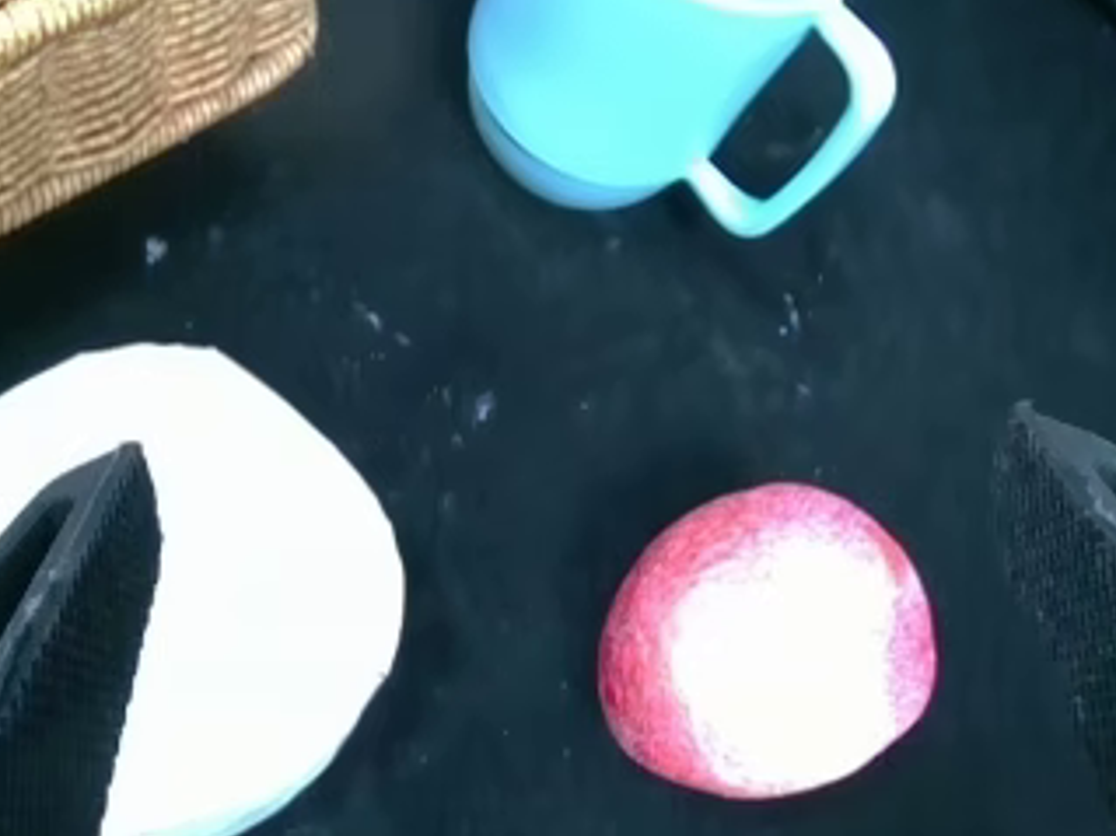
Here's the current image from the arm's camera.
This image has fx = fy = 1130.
the peach at x=771, y=638 width, estimated - 7.1 cm
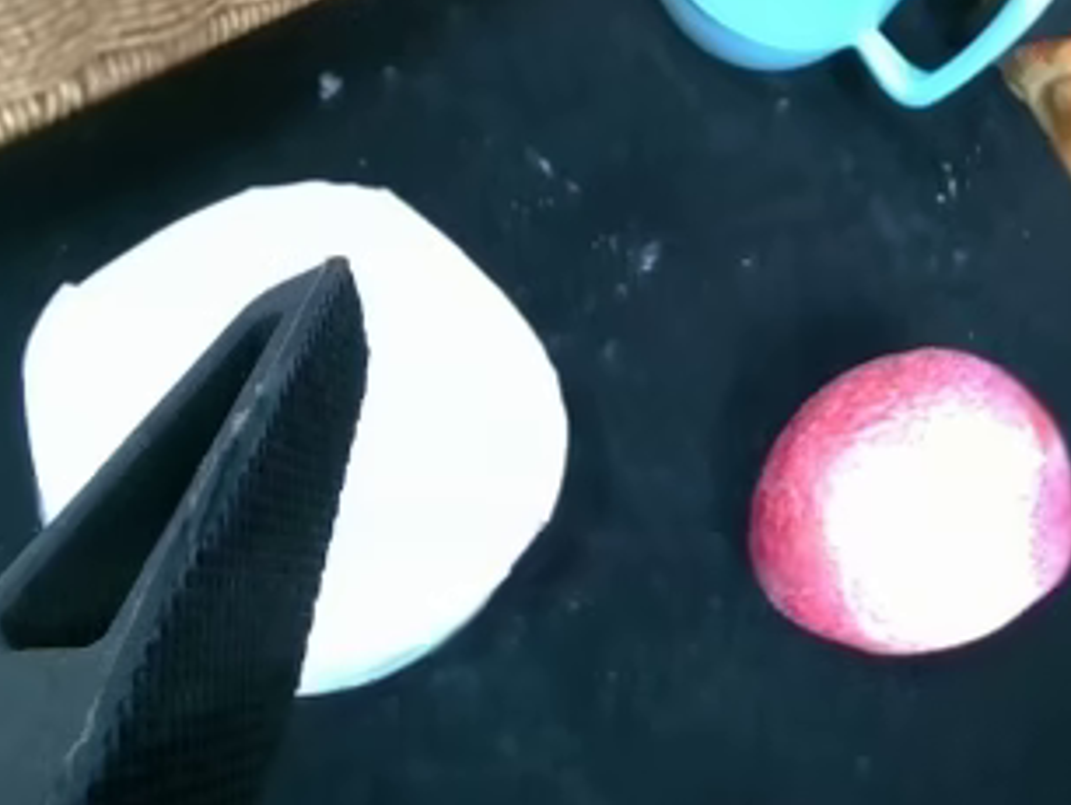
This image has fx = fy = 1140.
the red-pink peach at x=915, y=505 width, estimated - 7.5 cm
